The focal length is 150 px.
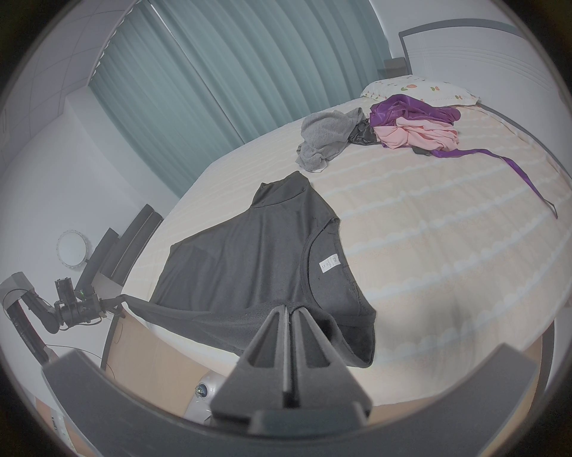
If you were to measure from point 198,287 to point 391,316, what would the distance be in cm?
38.0

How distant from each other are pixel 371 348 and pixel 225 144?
1986 millimetres

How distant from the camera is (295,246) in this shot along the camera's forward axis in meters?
0.277

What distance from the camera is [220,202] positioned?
0.584m

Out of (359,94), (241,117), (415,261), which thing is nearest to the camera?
(415,261)

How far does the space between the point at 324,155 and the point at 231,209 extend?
0.336m

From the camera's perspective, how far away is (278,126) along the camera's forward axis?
1402mm

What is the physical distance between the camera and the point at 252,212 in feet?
1.359

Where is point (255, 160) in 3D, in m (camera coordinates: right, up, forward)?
(-0.156, 0.353, 0.758)

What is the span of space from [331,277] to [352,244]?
0.065 metres

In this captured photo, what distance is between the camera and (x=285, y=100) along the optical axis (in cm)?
120.1

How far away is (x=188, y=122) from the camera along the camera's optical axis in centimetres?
137.0

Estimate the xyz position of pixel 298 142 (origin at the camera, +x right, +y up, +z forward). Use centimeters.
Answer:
(6.2, 38.7, 64.8)

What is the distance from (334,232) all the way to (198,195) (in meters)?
0.850

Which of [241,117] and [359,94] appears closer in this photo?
[359,94]

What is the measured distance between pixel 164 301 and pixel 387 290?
1.740 ft

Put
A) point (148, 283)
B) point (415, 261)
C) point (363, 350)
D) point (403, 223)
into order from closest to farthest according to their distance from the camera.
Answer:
point (363, 350), point (415, 261), point (403, 223), point (148, 283)

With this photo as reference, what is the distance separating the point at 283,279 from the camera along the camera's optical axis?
24.5 cm

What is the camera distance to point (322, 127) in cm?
40.2

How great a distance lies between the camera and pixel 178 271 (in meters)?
0.409

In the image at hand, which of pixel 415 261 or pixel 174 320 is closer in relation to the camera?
pixel 415 261

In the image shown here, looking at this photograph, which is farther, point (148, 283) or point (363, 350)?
point (148, 283)

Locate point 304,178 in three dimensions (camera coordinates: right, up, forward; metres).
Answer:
(0.048, 0.120, 0.367)
